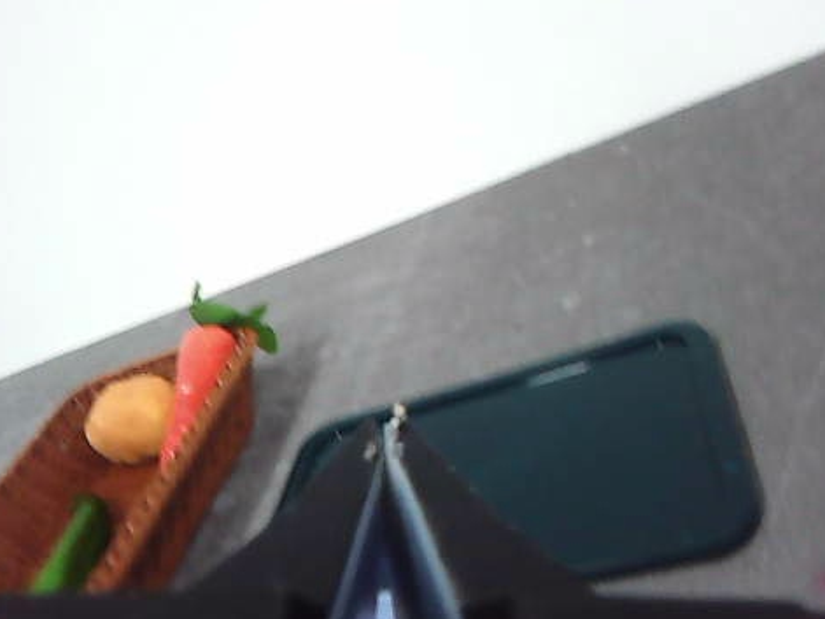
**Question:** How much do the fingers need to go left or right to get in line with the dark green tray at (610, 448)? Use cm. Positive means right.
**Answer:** 11.3

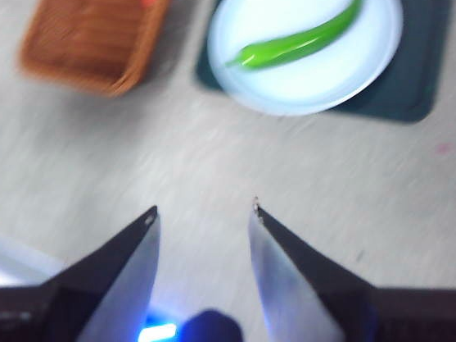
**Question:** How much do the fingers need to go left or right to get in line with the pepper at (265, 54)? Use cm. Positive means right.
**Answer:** 6.6

